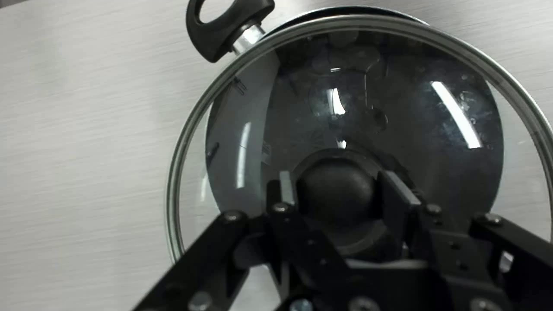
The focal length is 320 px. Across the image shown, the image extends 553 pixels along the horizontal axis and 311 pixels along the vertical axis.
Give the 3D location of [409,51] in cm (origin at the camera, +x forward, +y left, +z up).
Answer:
(22.2, -9.2, 7.4)

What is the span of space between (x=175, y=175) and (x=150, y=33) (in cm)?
26.4

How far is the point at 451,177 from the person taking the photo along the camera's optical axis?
0.21 m

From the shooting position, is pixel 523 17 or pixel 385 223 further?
pixel 523 17

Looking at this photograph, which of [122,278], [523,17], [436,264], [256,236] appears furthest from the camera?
[122,278]

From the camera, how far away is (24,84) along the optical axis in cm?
44.9

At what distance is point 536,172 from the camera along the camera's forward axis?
340mm

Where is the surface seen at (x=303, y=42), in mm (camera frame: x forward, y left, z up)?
(238, -18, 86)

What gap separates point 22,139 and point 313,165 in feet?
1.55

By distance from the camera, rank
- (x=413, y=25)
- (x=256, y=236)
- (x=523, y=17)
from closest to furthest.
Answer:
(x=256, y=236) → (x=413, y=25) → (x=523, y=17)

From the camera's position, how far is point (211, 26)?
0.29 metres

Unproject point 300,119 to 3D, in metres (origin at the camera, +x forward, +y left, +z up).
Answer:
(0.234, -0.016, 0.028)

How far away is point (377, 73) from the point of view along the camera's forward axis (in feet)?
0.74

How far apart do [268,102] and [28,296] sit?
468mm

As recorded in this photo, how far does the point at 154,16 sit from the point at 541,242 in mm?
452

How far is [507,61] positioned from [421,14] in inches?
4.18

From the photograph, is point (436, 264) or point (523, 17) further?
point (523, 17)

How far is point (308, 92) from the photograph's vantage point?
23.5 cm

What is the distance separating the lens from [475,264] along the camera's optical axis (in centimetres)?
9.0

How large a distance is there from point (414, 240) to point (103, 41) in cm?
45.9

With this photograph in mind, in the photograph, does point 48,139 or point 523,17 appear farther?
point 48,139

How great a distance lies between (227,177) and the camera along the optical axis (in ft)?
0.79

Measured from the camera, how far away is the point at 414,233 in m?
0.13
